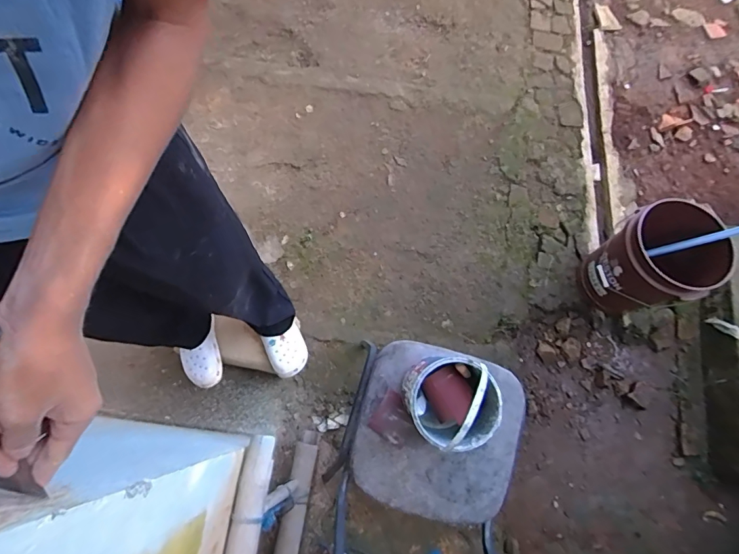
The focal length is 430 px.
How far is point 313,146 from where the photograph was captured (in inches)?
69.41

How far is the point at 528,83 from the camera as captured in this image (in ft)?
6.223

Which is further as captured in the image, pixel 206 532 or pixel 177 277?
pixel 206 532

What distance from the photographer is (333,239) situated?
64.72 inches

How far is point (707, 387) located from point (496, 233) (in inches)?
35.19

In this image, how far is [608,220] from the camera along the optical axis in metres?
1.760

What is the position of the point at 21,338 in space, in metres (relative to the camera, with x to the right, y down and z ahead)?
(-0.227, 0.040, 0.277)

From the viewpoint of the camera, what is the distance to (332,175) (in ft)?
5.683

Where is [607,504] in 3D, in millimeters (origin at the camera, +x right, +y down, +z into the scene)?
(790, 756, 1437)

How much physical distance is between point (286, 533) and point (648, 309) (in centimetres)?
147.0

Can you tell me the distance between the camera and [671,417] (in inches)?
60.11

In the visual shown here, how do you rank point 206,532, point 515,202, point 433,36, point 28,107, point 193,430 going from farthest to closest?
point 433,36
point 515,202
point 193,430
point 206,532
point 28,107

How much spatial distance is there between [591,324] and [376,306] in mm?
818

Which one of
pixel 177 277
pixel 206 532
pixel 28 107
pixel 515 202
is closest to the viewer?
pixel 28 107

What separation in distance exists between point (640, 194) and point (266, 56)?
1.708m

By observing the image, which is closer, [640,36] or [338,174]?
[338,174]

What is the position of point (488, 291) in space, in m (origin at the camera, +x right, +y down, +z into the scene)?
(0.440, 0.053, 1.599)

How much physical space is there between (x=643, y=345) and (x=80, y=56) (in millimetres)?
1837

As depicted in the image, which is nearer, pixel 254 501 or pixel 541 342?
pixel 254 501

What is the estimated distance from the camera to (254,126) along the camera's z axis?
1.779 meters

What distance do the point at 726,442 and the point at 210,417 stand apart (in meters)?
1.685

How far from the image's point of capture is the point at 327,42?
74.93 inches

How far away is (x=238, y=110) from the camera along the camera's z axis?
5.887 ft
